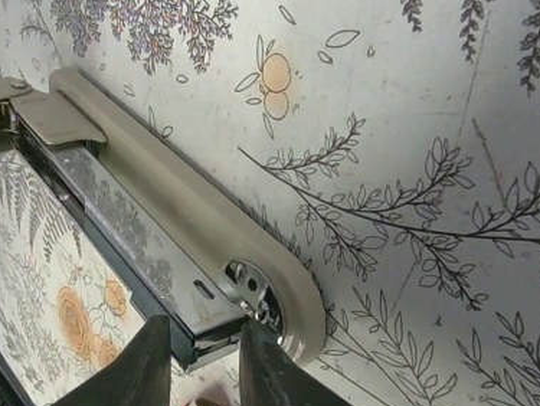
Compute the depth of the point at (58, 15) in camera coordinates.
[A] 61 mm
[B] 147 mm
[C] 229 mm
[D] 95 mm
C
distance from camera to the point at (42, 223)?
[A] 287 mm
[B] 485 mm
A
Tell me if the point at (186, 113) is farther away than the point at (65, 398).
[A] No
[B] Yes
B
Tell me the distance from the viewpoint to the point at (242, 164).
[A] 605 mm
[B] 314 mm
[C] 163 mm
C
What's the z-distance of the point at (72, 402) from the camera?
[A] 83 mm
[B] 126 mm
A
